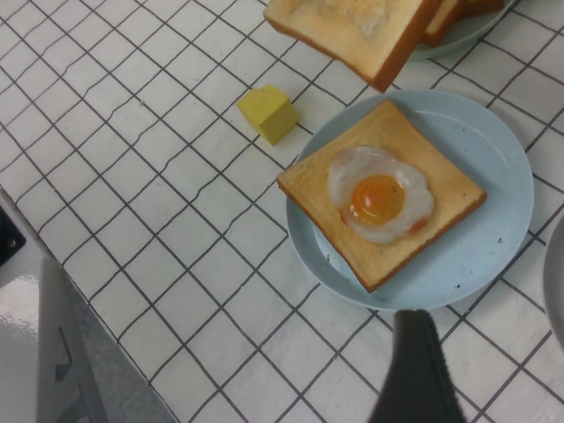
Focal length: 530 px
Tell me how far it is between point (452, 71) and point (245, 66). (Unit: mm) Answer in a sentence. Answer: The 3D distance between point (452, 71) and point (245, 66) comes to 206 millimeters.
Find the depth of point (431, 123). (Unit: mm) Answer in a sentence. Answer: From where the picture was taken, point (431, 123) is about 444 millimeters away.
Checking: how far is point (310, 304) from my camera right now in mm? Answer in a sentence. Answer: The z-distance from the camera to point (310, 304) is 415 millimeters.
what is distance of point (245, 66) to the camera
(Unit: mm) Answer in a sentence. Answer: The camera's distance to point (245, 66) comes out to 549 millimeters.
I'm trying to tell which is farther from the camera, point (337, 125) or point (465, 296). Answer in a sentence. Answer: Out of point (337, 125) and point (465, 296), the one further from the camera is point (337, 125).
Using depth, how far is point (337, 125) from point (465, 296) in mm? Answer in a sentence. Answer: The distance from point (337, 125) to point (465, 296) is 183 millimeters.
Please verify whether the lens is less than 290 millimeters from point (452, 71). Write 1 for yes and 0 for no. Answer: 0
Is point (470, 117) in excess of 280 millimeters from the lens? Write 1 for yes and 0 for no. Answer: 1
